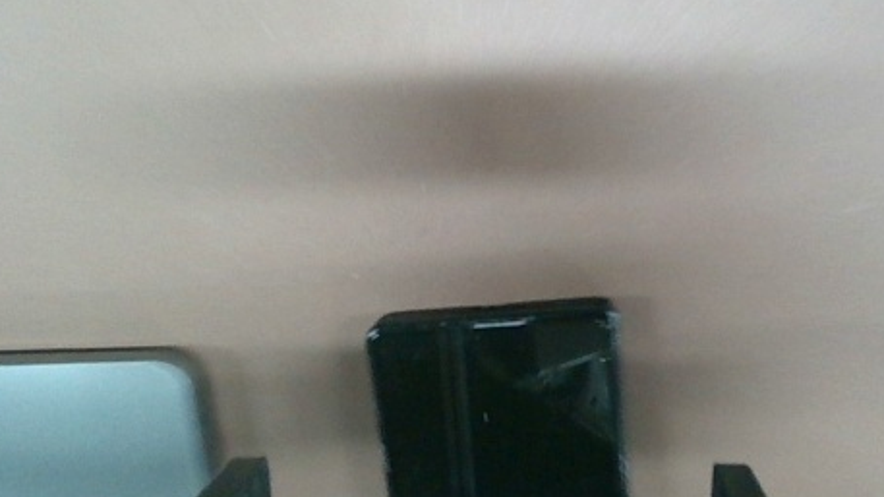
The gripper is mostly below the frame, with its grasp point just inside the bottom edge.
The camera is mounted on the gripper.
Measured from the fingertips, the black phone near x=498, y=399 is 2.1 in away.
